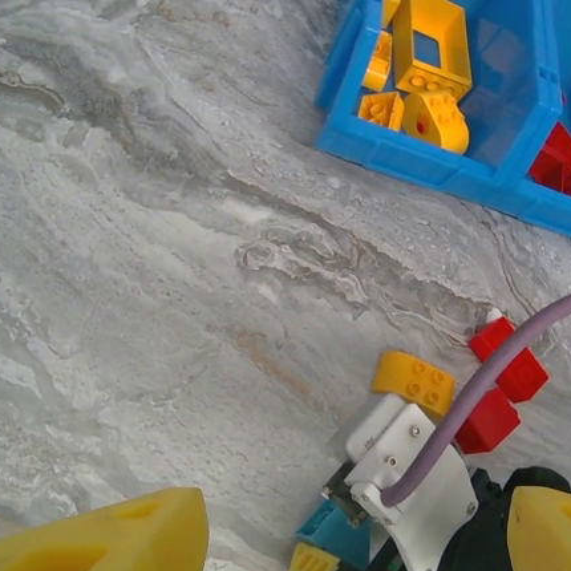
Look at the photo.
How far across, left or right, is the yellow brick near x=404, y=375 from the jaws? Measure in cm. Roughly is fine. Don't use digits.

right three centimetres

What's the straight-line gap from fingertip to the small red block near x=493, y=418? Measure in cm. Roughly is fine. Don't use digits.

thirty-one centimetres

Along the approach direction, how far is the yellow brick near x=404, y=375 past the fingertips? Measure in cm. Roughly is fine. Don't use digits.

twenty-five centimetres

